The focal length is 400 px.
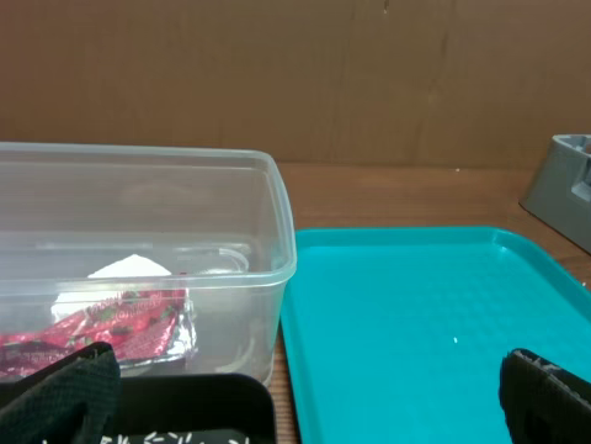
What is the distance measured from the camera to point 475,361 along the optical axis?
0.309 meters

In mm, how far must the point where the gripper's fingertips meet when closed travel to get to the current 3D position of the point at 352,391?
207

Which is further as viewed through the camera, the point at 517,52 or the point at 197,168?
the point at 517,52

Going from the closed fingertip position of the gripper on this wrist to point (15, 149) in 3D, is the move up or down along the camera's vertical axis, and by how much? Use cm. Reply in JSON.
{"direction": "up", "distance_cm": 9.4}

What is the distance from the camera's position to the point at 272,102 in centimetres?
57.5

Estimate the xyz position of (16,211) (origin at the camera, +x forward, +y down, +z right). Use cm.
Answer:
(36.6, -0.9, -25.0)

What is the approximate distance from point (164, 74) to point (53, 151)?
0.799ft

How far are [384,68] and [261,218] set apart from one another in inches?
13.20

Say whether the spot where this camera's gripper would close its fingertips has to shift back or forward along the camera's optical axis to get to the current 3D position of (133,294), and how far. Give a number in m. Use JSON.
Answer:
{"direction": "forward", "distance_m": 0.117}

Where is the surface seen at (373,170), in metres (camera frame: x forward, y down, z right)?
(0.625, -0.080, 0.123)

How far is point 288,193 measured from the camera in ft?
1.763

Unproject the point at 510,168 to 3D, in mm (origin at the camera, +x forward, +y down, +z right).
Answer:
(682, -94, 376)

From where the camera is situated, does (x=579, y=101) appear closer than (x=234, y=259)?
No

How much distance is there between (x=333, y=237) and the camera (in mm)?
429

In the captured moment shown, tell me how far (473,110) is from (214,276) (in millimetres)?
555

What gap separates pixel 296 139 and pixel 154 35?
9.17 inches

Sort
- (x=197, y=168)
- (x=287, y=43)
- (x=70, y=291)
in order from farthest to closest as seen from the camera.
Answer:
(x=287, y=43)
(x=197, y=168)
(x=70, y=291)

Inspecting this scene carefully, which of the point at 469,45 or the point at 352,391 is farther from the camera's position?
the point at 469,45

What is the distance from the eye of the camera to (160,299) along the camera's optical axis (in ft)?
0.721

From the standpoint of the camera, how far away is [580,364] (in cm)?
31.4

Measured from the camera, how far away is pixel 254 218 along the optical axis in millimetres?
391

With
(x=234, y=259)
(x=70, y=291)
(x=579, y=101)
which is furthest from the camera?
(x=579, y=101)

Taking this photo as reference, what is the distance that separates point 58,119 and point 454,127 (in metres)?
0.583

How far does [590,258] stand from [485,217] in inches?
5.04

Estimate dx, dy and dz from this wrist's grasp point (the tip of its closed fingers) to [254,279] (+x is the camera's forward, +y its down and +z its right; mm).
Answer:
(123, -3, -25)

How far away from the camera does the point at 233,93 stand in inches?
22.14

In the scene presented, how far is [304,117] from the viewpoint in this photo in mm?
593
